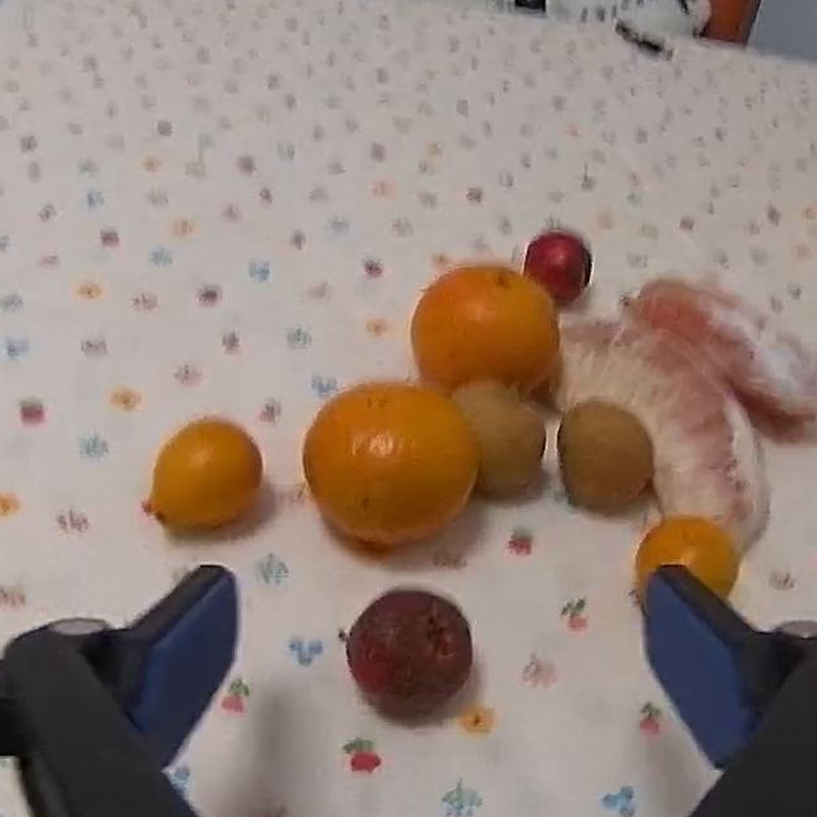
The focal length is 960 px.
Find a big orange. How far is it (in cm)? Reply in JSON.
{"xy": [388, 460], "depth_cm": 20.5}
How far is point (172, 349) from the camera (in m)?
0.261
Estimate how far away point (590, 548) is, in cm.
23.2
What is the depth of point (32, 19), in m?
0.443
